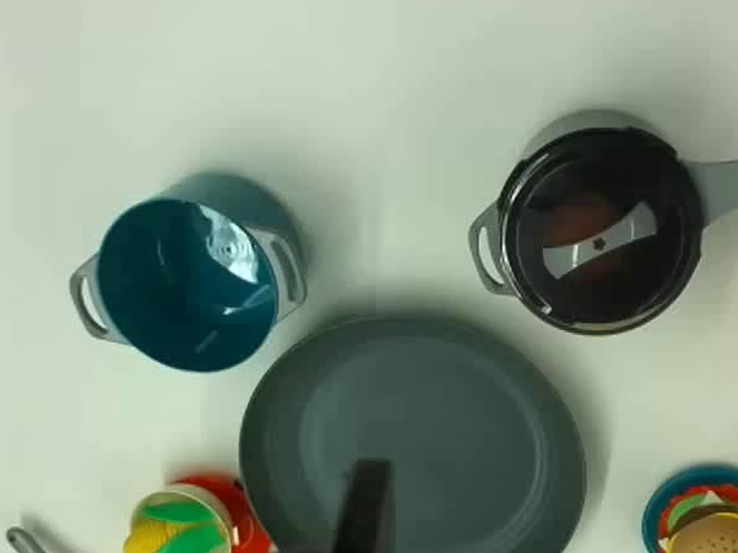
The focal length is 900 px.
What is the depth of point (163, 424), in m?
0.696
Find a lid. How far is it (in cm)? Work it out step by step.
Location: (598, 205)
Edges: (568, 134), (635, 325)
Size in pixels = sqrt((635 - 568)**2 + (325 - 134)**2) = 202 px
Actual size ~ 11.4 cm
Depth = focal length * actual size / size in pixels = 900 * 11.4 / 202 = 50.8 cm
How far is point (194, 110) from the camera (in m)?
0.586
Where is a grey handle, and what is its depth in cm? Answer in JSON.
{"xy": [734, 184], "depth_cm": 54.3}
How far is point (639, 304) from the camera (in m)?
0.515
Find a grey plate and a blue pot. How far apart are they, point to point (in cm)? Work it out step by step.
Grey plate: at (402, 389), depth ~ 64.9 cm
Blue pot: at (190, 278), depth ~ 63.5 cm
Offset in the image plane ~ 16.8 cm
Depth offset = 64.9 - 63.5 = 1.4 cm
Total distance = sqrt(offset in the image plane**2 + depth offset**2) = sqrt(16.8**2 + 1.4**2) = 16.9 cm
